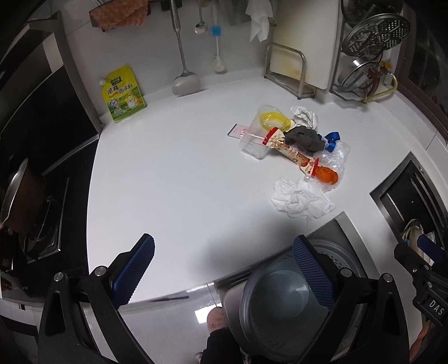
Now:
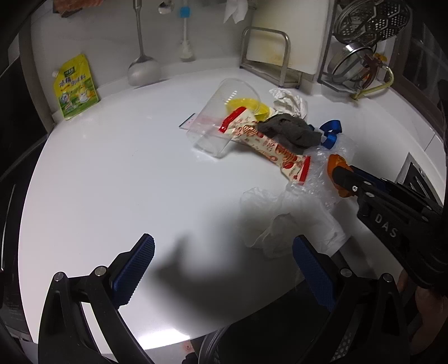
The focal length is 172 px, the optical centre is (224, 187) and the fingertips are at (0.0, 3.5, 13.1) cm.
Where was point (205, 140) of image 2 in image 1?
[250, 146]
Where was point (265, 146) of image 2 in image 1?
[290, 153]
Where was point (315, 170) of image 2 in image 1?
[322, 167]
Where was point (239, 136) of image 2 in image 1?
[274, 146]
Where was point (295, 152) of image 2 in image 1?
[308, 155]
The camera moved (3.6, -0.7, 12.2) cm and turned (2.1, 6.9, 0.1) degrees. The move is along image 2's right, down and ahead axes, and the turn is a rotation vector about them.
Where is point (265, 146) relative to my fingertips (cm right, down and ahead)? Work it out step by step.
Same point in image 1: (290, 153)
Lens distortion: too large to triangulate
Depth ≈ 18.8 cm
Right of the camera ≈ 4.7 cm
Down from the camera ≈ -4.6 cm
Offset = (right, down, depth) - fingertips = (4.7, -4.6, 18.8) - (0.0, 3.5, 13.1) = (4.7, -8.1, 5.7) cm
Between the fingers? no
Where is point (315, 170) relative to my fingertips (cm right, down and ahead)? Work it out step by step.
Same point in image 1: (322, 167)
Lens distortion: too large to triangulate
Depth ≈ 19.8 cm
Right of the camera ≈ 11.7 cm
Down from the camera ≈ -2.1 cm
Offset = (right, down, depth) - fingertips = (11.7, -2.1, 19.8) - (0.0, 3.5, 13.1) = (11.7, -5.6, 6.7) cm
Between the fingers? no
